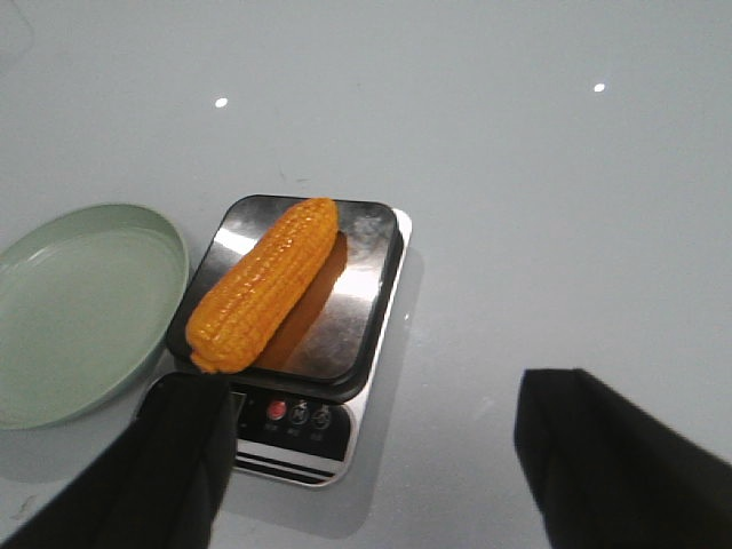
**Question:** Is pixel (x=273, y=120) out past 90 cm from the camera? Return a boolean.
**Answer:** False

**Question:** For this image, determine the depth of pixel (x=653, y=239). Report lengths in cm. A rough figure will do.
**Answer:** 39 cm

**Question:** From where this photo was taken, how far away is pixel (x=570, y=85) in cm? A rough figure will do.
**Answer:** 50 cm

